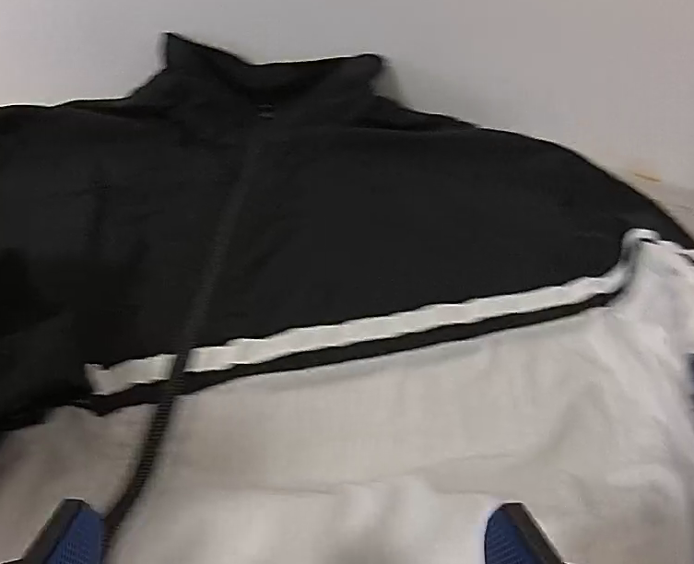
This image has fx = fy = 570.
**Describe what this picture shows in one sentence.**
A black and white zip-up jacket with a stand-up collar and contrasting stripes across the chest lies spread out on a pale surface, with the blue-padded tips of a gripper at the bottom edge.

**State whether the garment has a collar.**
Yes, it does.

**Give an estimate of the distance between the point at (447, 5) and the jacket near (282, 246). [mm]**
283 millimetres.

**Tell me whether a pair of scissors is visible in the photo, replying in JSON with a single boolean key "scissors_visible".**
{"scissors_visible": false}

